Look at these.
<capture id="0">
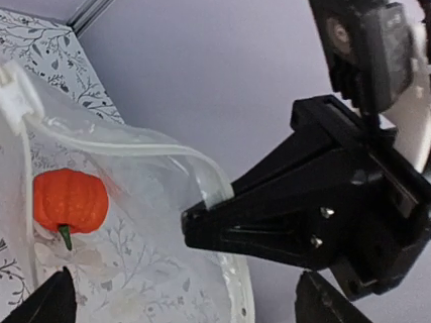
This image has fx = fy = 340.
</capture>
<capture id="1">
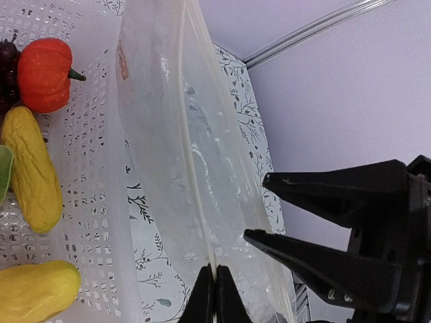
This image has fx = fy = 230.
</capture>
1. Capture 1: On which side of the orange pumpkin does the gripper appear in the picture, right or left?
right
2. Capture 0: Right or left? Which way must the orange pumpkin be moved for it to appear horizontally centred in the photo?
right
